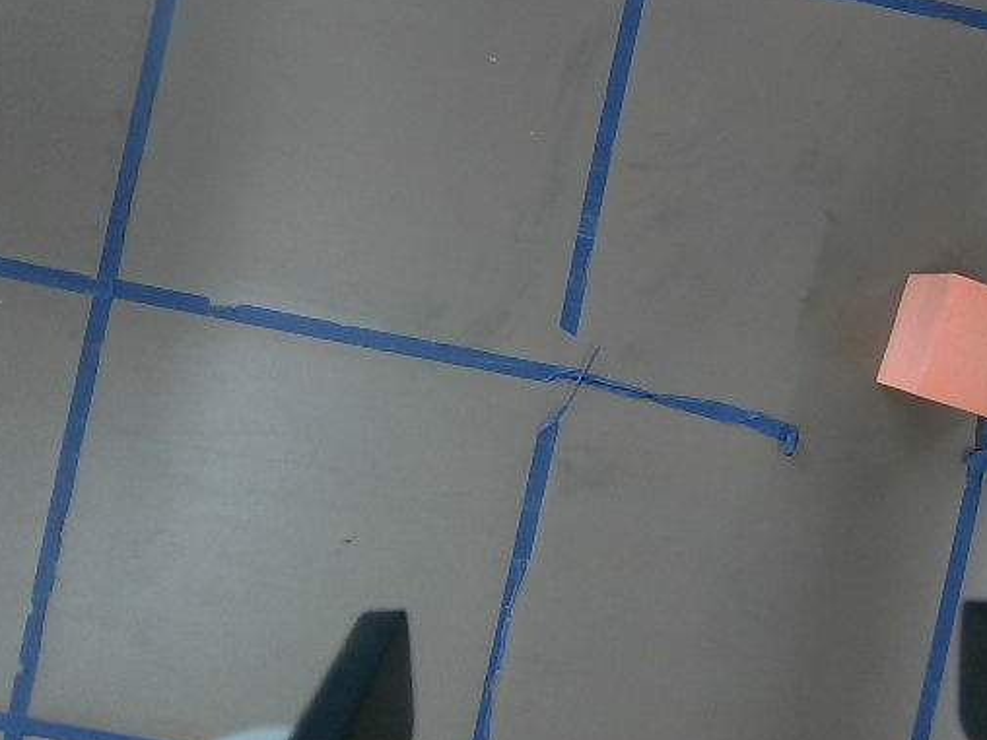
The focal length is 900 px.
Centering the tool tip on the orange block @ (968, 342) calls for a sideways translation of 158 millimeters right.
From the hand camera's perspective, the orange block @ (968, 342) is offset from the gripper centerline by 9 millimeters up.
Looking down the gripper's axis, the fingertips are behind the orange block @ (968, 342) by 280 millimeters.
